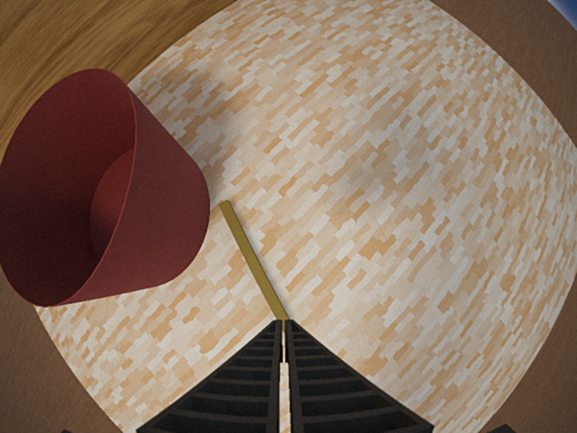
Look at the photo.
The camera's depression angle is 81°.
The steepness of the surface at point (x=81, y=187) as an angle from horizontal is 88°.
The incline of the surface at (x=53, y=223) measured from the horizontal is 89°.
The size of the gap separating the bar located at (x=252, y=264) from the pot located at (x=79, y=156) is 1.6 cm.
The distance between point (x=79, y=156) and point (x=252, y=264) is 32.5 cm.
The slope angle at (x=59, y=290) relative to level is 89°.
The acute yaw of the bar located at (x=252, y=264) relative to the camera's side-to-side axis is 62°.
